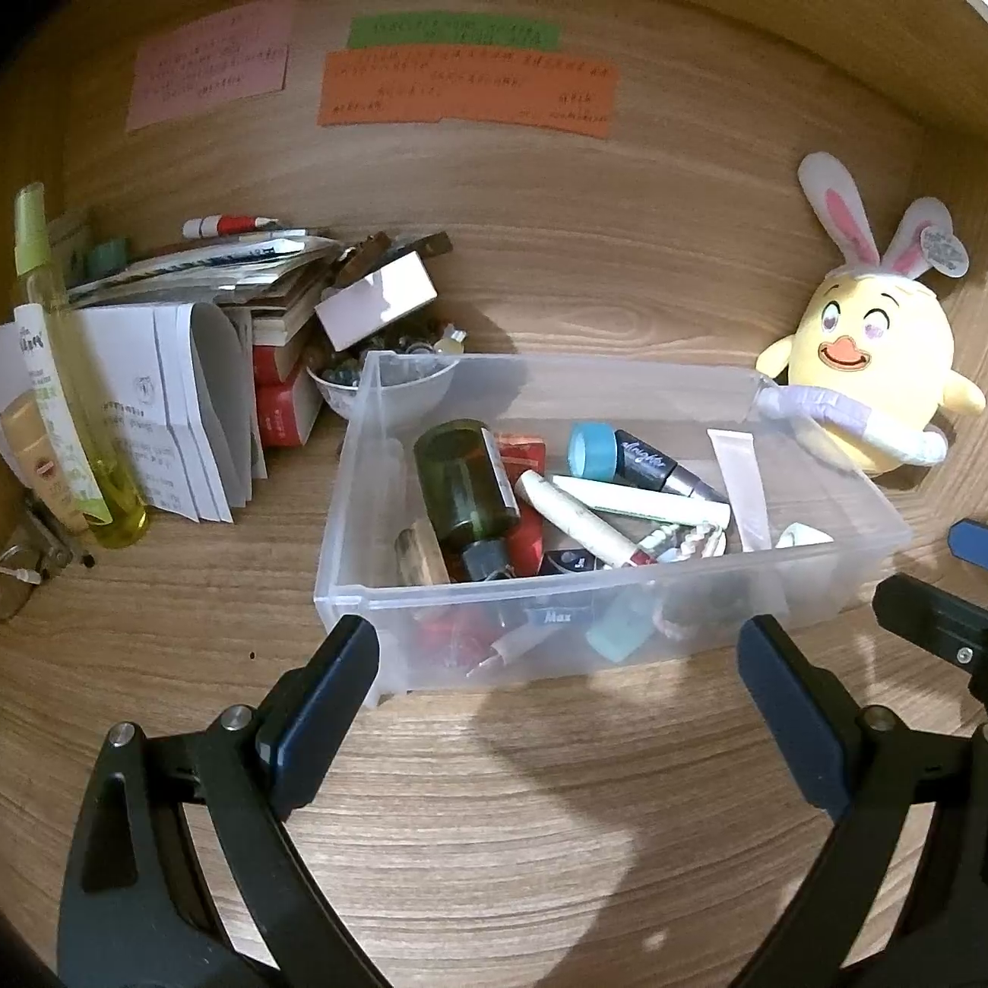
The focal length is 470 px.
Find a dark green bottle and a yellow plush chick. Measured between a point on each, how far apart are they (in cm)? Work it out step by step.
Dark green bottle: at (463, 478), depth ~ 20.2 cm
Yellow plush chick: at (872, 341), depth ~ 28.0 cm
Difference in the image plane ~ 29.8 cm
Depth difference = 28.0 - 20.2 = 7.8 cm
Straight-line distance = sqrt(difference in the image plane**2 + depth difference**2) = sqrt(29.8**2 + 7.8**2) = 30.8 cm
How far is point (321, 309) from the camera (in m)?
0.242
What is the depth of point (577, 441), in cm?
26.9
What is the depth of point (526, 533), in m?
0.232
